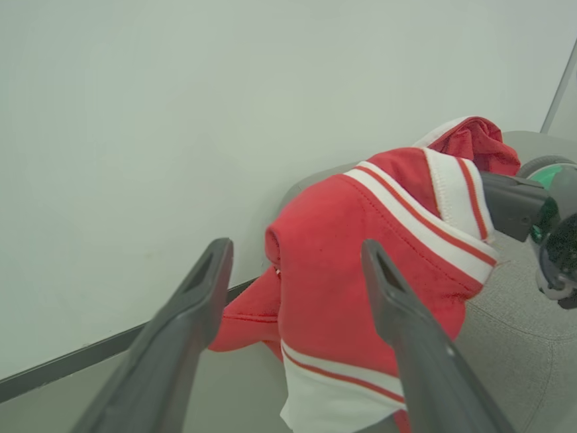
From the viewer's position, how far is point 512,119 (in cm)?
129.2

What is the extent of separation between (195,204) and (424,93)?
687mm

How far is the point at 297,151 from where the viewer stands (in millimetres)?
725

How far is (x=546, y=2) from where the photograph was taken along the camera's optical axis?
3.479 ft

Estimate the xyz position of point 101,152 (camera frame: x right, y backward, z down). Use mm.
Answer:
(-287, -501, -99)

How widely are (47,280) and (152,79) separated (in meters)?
0.370

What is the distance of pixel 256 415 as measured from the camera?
1.854 feet

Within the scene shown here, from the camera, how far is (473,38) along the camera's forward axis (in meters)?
0.908

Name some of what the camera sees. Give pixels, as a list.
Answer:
- garment (346, 262)

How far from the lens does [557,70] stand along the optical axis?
1332 millimetres

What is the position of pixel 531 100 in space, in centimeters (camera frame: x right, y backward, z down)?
(100.4, -131.4, -48.1)

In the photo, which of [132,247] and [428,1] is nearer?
[132,247]

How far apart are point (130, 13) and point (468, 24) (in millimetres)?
851

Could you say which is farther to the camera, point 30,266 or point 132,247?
point 132,247

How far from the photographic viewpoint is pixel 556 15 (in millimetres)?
1127

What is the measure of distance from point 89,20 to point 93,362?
60.4 cm

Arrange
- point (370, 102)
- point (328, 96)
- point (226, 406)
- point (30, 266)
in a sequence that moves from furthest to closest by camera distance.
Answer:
1. point (370, 102)
2. point (328, 96)
3. point (226, 406)
4. point (30, 266)

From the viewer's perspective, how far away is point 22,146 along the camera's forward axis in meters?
0.439
